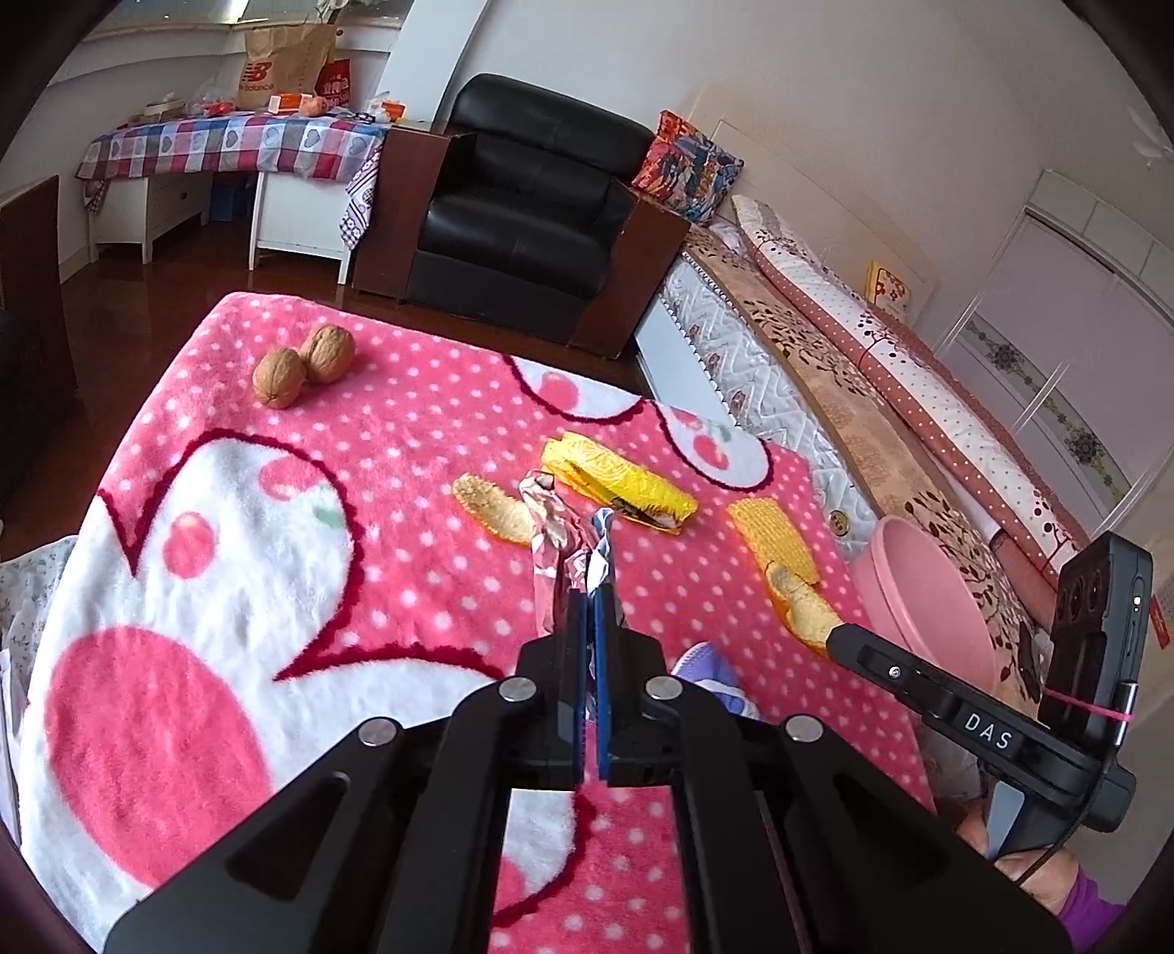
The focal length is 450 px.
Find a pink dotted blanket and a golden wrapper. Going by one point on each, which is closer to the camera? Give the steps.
Pink dotted blanket: at (271, 581), depth ≈ 15.3 cm
Golden wrapper: at (585, 465), depth ≈ 25.9 cm
Comparison: 15.3 < 25.9
Closer: pink dotted blanket
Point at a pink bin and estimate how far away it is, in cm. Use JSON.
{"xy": [915, 594], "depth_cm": 42.7}
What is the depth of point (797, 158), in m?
1.439
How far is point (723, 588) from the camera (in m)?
0.270
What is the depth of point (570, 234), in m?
1.185
